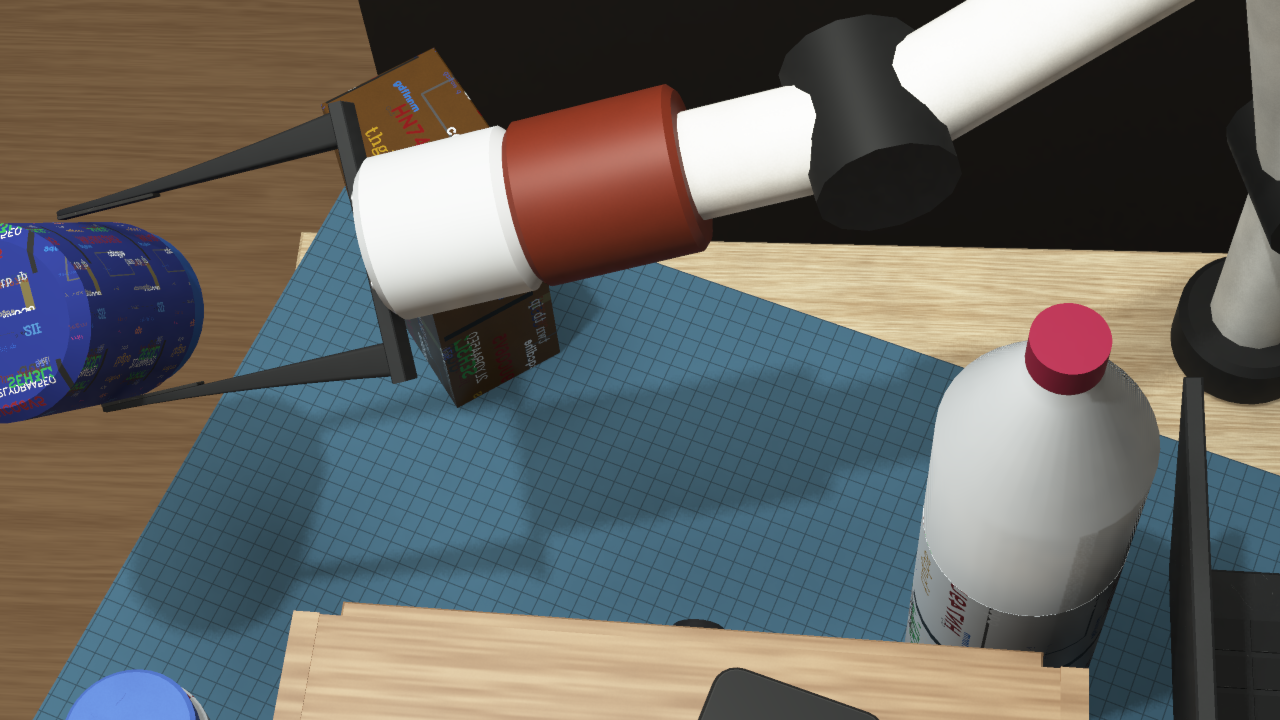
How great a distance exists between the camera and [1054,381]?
0.802 meters

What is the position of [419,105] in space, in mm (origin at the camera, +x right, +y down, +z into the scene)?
(-106, -122, 1056)

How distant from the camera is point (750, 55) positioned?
1426mm

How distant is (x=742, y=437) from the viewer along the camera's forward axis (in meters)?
1.138

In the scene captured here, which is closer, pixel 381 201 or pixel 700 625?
pixel 381 201

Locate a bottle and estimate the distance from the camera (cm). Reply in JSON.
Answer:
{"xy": [1033, 494], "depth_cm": 84.0}

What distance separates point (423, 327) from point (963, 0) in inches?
17.53

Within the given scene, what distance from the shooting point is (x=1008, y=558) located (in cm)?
87.3

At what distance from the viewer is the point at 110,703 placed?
95.9 centimetres

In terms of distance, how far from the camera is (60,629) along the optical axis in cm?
197.6

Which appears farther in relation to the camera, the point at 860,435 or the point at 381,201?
the point at 860,435

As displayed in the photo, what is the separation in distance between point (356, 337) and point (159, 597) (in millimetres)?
174

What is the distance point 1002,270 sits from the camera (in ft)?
3.869

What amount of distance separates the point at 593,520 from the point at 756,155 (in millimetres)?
338

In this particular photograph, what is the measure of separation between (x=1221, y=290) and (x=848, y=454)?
0.203 meters

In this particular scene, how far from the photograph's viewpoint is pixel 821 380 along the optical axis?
1.152 metres

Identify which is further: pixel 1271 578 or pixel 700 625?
pixel 1271 578

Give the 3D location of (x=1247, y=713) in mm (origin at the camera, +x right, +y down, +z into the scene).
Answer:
(286, 166, 1039)
